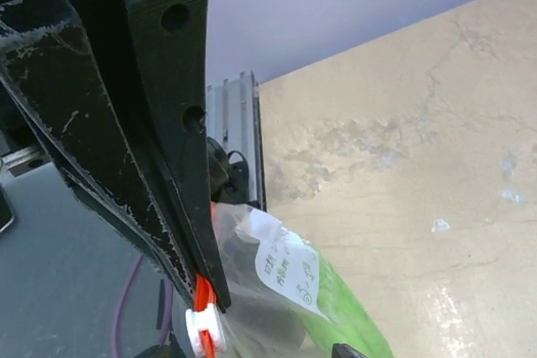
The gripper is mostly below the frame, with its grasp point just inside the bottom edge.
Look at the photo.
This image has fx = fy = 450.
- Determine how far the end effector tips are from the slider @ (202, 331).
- 18 mm
